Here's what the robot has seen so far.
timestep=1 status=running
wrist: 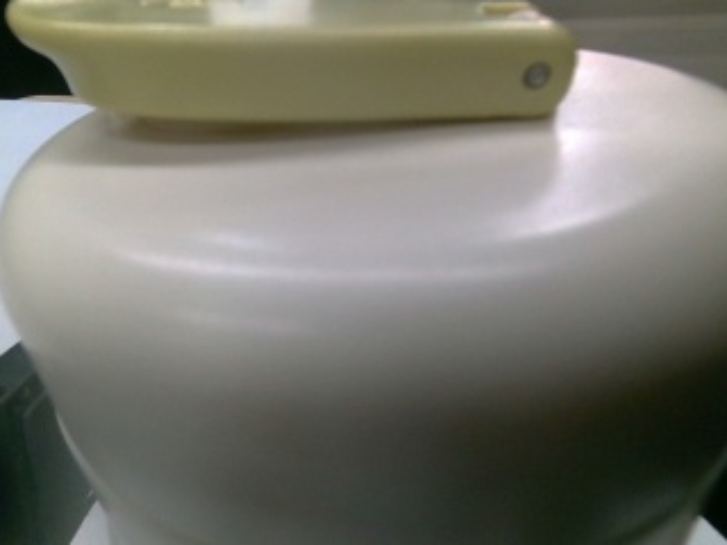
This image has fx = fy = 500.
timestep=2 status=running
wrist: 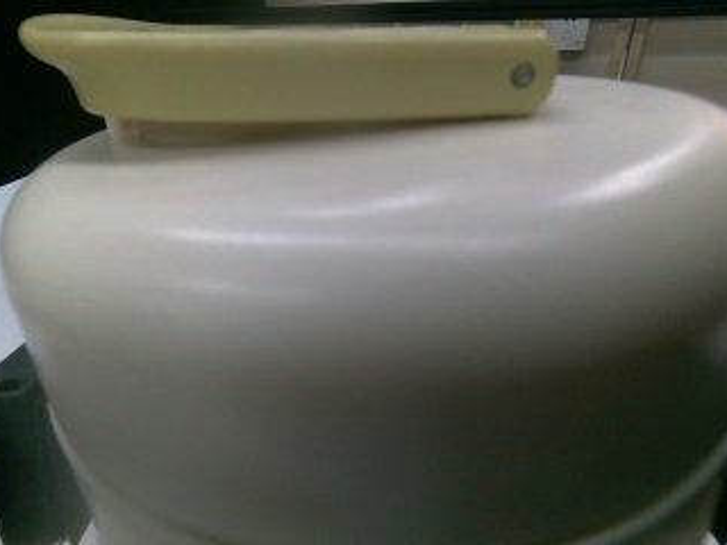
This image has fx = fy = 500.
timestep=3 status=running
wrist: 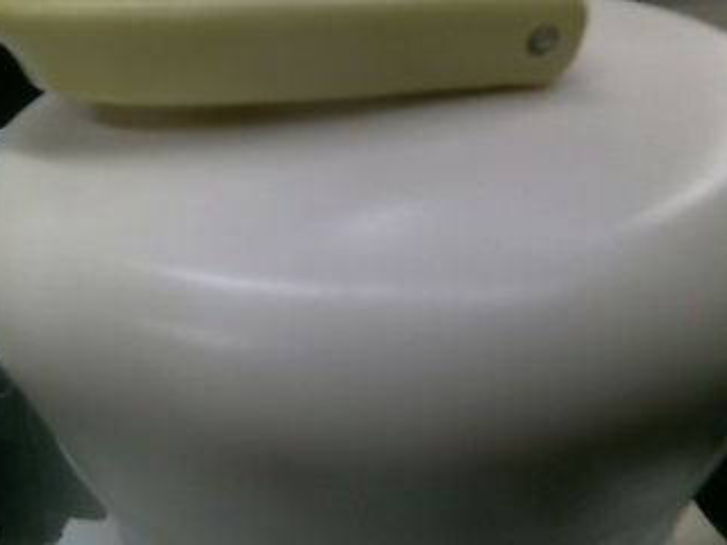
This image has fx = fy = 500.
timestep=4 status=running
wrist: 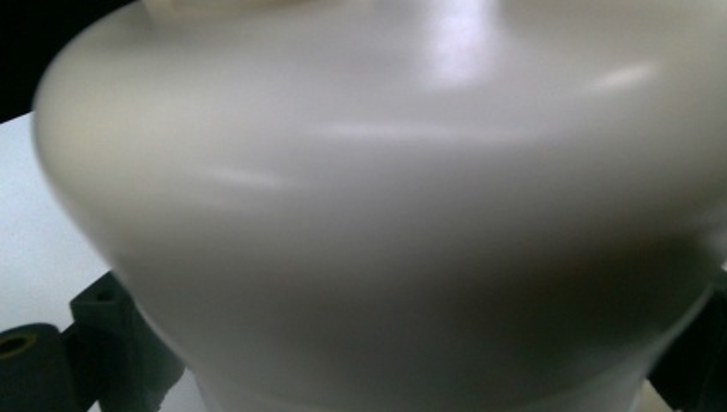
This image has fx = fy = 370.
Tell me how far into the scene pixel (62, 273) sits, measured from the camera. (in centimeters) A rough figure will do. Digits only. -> 18
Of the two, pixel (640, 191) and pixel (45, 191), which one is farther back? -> pixel (45, 191)
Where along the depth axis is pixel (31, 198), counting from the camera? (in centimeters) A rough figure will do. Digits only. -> 23
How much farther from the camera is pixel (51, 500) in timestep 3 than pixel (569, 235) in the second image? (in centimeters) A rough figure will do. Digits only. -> 2
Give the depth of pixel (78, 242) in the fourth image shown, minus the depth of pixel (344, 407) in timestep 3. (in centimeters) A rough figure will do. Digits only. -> 14
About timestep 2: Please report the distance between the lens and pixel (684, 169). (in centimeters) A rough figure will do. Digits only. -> 6
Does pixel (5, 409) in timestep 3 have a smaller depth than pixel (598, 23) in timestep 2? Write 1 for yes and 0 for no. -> 1
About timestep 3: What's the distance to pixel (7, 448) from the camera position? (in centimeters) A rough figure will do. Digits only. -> 7
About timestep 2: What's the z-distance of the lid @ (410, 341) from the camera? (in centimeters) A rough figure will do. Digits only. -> 5
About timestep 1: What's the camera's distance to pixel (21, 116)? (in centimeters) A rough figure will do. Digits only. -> 49
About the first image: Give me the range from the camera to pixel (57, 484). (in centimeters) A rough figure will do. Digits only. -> 6
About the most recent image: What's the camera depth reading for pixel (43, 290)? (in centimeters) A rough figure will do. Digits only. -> 17
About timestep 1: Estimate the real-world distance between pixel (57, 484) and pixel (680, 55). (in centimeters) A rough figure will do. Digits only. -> 164
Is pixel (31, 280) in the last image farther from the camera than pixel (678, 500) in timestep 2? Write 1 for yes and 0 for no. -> 1
